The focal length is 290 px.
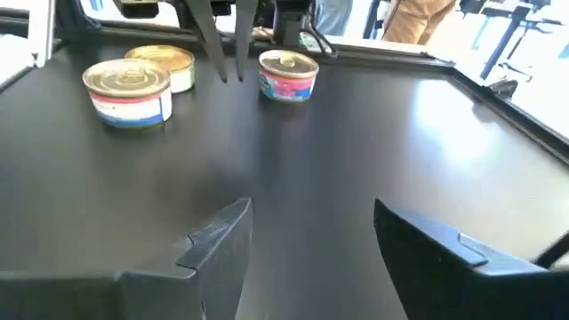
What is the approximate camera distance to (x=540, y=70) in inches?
131.79

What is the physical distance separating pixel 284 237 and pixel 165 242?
0.300 ft

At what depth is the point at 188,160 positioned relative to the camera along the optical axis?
0.953ft

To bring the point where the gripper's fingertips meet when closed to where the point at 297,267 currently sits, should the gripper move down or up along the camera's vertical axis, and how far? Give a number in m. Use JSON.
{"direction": "down", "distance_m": 0.062}

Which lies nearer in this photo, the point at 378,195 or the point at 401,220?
the point at 401,220

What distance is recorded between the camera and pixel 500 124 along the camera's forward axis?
47.4 cm

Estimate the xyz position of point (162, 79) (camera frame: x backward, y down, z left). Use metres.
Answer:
(-0.319, -0.090, 0.142)

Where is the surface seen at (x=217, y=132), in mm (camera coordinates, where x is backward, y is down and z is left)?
(-335, -32, 84)

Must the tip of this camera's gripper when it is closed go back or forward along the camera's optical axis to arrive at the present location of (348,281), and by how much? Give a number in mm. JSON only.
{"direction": "forward", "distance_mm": 105}

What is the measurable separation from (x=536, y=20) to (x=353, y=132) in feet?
10.372

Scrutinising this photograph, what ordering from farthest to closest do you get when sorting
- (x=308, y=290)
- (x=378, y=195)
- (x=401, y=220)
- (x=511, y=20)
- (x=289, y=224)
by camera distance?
1. (x=511, y=20)
2. (x=378, y=195)
3. (x=289, y=224)
4. (x=308, y=290)
5. (x=401, y=220)

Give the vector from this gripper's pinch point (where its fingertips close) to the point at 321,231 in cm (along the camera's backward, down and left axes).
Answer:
(-13.7, 4.3, -1.7)

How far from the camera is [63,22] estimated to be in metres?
0.462

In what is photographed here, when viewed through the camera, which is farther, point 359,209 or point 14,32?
point 14,32

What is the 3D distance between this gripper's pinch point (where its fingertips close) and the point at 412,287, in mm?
41

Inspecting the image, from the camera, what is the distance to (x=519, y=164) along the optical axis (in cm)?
38.3

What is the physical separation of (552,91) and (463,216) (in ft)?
13.321

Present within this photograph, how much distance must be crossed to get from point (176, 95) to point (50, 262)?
25.1 cm

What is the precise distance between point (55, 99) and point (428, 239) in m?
0.423

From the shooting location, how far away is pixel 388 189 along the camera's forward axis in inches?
11.96

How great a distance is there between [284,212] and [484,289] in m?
0.208

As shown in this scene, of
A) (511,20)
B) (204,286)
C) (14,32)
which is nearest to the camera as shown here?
(204,286)

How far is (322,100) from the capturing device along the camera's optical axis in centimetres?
44.2

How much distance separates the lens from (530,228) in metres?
0.290

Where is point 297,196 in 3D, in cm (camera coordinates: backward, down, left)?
(-27.6, 3.4, -0.7)

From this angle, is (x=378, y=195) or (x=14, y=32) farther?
(x=14, y=32)

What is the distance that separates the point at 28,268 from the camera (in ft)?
0.612
